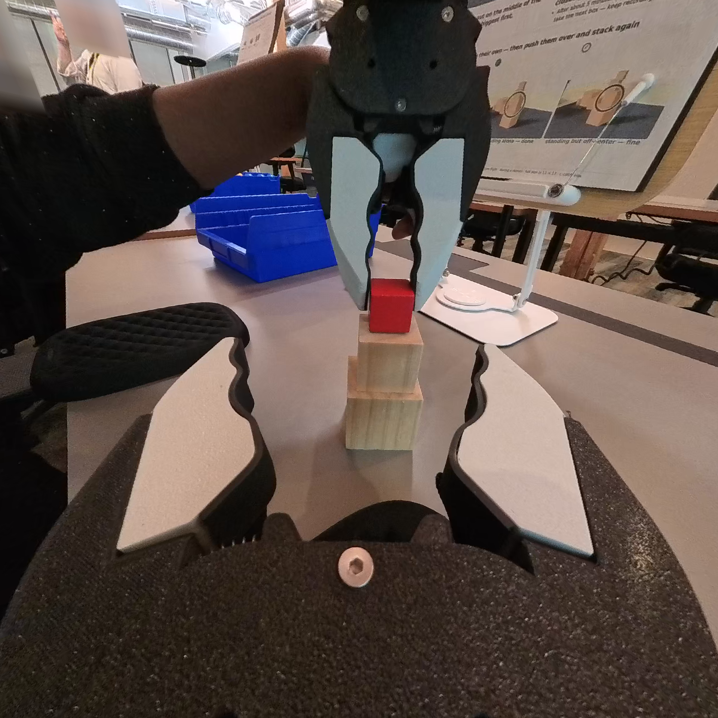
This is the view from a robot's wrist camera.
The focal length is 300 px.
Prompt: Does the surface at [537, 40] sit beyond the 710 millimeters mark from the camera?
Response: No

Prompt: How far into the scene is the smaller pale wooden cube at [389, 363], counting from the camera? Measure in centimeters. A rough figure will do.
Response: Close to 18 centimeters.

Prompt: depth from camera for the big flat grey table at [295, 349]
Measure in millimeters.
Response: I'd estimate 333 millimeters.

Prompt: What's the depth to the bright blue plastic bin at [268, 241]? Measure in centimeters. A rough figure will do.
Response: Roughly 46 centimeters from the viewpoint.

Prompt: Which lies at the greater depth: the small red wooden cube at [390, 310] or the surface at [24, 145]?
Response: The surface at [24, 145], by depth.

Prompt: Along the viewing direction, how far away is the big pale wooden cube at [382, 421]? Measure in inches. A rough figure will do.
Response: Looks like 8 inches.

